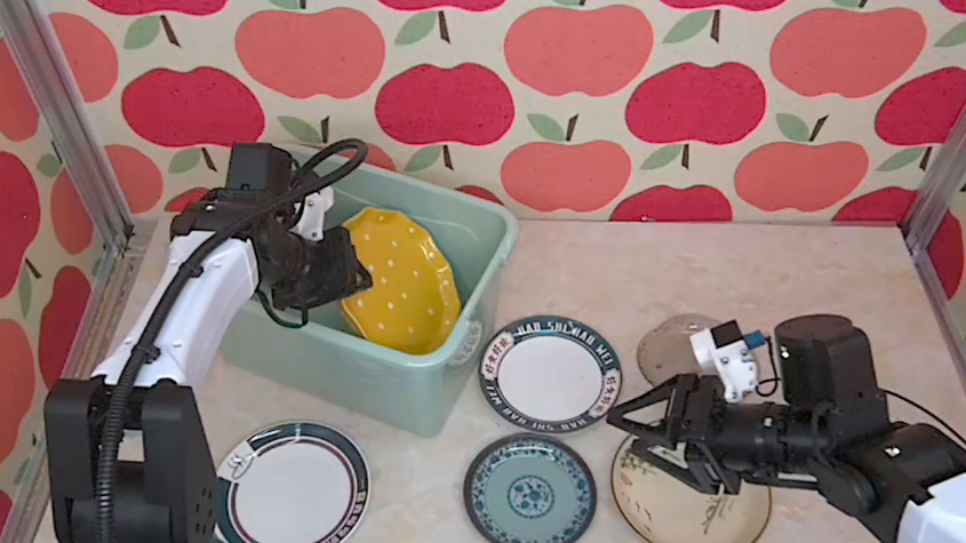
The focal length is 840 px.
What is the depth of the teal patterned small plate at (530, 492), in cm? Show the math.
True size: about 14.4 cm
Opposite edges: (485, 448), (575, 537)
Apparent size = sqrt((575 - 485)^2 + (537 - 448)^2) = 127 px
Distance from the camera = focal length * true size / apparent size = 840 * 14.4 / 127 = 95.2 cm
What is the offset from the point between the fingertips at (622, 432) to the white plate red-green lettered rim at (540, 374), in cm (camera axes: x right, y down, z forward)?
-5.2, -3.0, 29.9
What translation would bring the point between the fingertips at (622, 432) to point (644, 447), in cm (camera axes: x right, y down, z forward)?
2.2, 1.6, 1.1
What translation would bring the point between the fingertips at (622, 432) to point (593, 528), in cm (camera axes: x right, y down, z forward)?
-0.4, 13.0, 15.5
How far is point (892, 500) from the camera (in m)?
0.563
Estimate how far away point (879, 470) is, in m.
0.571
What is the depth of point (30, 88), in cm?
105.1
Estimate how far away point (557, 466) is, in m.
0.983
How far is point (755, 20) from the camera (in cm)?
103.6
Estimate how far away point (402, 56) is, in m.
1.069
